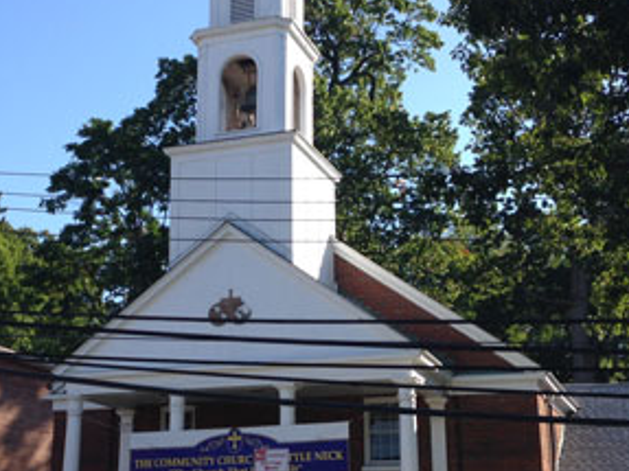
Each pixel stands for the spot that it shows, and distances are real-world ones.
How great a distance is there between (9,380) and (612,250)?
26671mm

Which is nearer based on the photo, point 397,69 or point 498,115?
point 498,115

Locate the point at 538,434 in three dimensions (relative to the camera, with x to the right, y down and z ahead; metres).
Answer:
(4.94, 4.43, 24.75)

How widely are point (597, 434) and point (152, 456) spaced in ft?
39.4

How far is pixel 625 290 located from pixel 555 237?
1588mm

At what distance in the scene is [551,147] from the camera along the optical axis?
61.7 feet

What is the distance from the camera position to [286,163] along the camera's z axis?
27937mm

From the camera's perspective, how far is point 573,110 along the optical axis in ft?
57.8

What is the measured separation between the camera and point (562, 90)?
16.8m

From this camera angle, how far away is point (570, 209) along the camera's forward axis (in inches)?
785

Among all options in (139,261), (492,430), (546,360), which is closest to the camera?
(492,430)

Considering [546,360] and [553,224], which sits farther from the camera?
[546,360]

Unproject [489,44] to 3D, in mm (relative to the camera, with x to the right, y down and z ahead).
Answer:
(2804, -3064, 18114)

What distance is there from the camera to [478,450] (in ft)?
82.5

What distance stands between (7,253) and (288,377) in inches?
1515

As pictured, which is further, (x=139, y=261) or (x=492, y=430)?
(x=139, y=261)

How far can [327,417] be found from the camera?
86.7ft

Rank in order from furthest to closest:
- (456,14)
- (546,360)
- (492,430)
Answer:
(546,360), (492,430), (456,14)

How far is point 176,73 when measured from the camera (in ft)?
128

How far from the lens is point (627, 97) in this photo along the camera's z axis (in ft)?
55.7

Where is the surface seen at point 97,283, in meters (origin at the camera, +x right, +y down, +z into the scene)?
(-7.47, 1.66, 37.48)

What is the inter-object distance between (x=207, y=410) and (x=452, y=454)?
6151 mm

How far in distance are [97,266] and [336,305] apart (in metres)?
15.1
